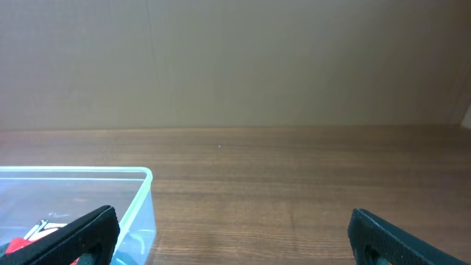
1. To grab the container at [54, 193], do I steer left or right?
Left.
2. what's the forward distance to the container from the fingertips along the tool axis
7.2 inches.
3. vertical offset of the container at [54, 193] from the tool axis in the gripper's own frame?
Down by 5.4 inches.
